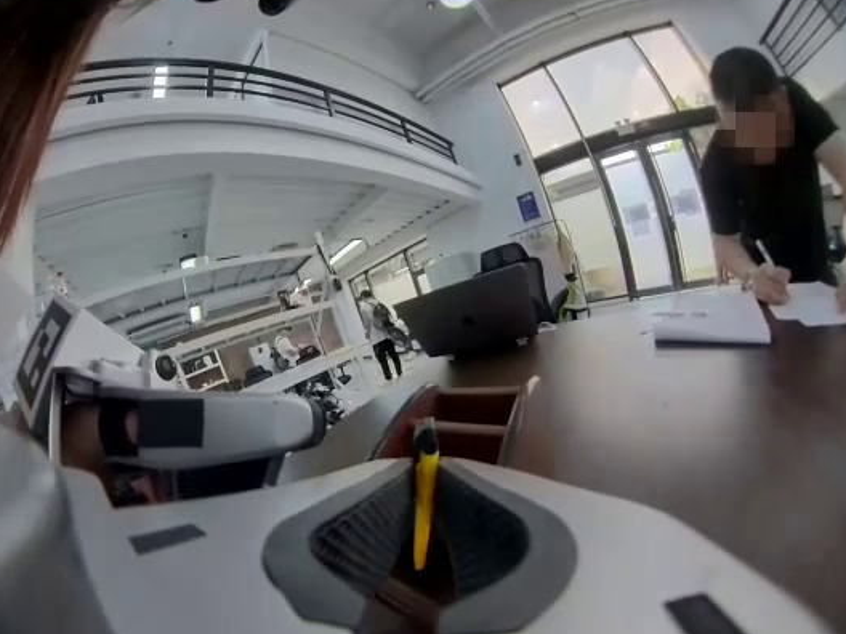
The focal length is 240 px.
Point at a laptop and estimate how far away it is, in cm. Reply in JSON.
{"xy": [478, 316], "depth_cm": 53.4}
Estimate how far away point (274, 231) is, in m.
2.82
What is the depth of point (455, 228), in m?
4.22
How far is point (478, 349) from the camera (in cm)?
62.4
